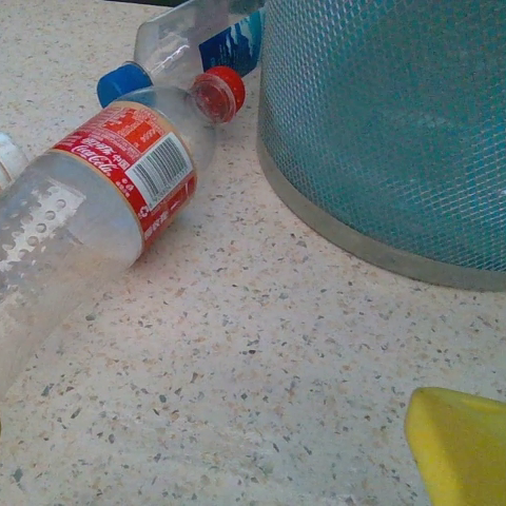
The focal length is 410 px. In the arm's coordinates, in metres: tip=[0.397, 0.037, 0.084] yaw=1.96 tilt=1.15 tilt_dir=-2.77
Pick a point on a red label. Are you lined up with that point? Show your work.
Red label: at (128, 142)
Spot straight below the gripper: (192, 481)
Offset right in the picture ≈ -0.029 m
Offset up in the picture ≈ 0.116 m
Picture right, in the arm's axes = (cos(yaw), sin(yaw)) = (cos(1.96), sin(1.96)) = (-0.379, 0.925)
Picture up, in the arm's axes = (-sin(yaw), cos(yaw)) = (-0.925, -0.379)
Move = offset right × picture right + offset up × picture up = -0.029 × (-0.379, 0.925) + 0.116 × (-0.925, -0.379) = (-0.096, -0.071) m
Goal = tip + move = (0.397, 0.037) + (-0.096, -0.071) = (0.301, -0.034) m
Length of the move = √((-0.096)² + (-0.071)²) = 0.119 m
Lined up (within 0.02 m)? 0.119 ≥ 0.02, so no
